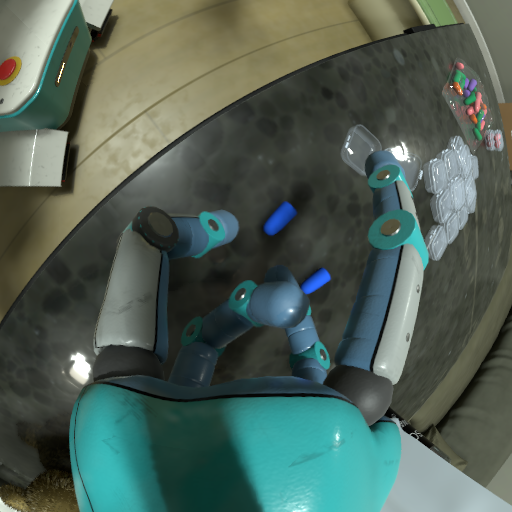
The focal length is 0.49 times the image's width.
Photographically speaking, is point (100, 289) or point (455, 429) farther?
point (455, 429)

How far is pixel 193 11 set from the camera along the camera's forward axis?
40.2cm

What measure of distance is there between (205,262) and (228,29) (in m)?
0.646

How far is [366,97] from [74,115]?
56.1cm

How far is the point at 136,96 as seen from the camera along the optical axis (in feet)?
1.414

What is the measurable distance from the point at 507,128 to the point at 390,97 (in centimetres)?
179.9

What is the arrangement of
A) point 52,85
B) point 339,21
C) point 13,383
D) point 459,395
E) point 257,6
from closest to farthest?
1. point 13,383
2. point 52,85
3. point 257,6
4. point 339,21
5. point 459,395

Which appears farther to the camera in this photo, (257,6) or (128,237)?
(257,6)

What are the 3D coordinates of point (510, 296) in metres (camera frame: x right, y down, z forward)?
(1.427, 0.227, 0.882)

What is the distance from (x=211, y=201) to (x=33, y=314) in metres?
0.143

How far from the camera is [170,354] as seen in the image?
16.3 centimetres

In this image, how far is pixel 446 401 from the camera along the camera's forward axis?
0.754 meters

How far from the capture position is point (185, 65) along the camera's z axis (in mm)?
448

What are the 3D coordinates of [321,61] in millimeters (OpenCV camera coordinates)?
(54, -161, 160)

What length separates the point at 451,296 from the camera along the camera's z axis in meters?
0.325

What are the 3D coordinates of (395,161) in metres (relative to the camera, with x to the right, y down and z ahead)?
(0.053, -0.036, 0.082)

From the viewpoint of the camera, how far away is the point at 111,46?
36.5 centimetres

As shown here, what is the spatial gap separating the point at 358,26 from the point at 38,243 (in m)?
1.159

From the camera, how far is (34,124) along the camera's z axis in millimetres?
251

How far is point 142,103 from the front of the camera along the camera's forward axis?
0.441 meters

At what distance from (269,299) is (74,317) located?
0.443 feet

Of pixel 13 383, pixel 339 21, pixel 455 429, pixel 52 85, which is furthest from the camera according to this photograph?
pixel 455 429

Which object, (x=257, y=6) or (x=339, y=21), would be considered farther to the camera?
(x=339, y=21)
